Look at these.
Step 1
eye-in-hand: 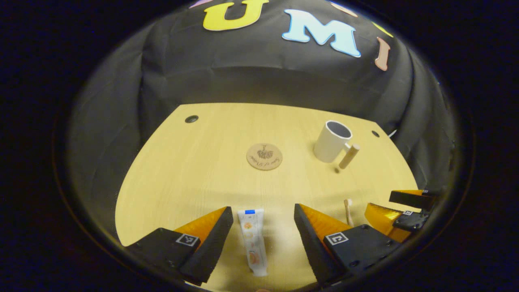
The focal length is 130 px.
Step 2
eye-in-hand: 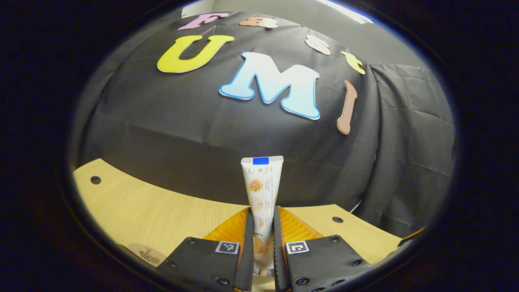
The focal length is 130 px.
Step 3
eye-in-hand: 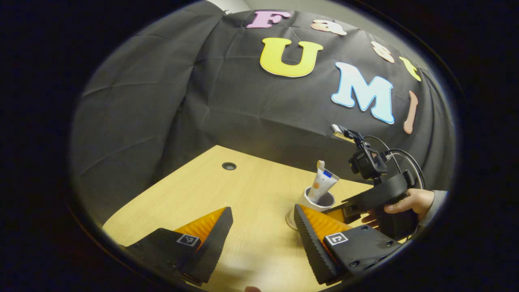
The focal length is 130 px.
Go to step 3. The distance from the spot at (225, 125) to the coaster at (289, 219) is 611 millimetres.
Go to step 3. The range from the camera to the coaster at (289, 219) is 299 millimetres.
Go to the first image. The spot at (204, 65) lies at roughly 463 millimetres from the camera.
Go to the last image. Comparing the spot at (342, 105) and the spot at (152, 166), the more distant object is the spot at (152, 166).
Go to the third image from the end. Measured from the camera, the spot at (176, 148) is 355 millimetres away.
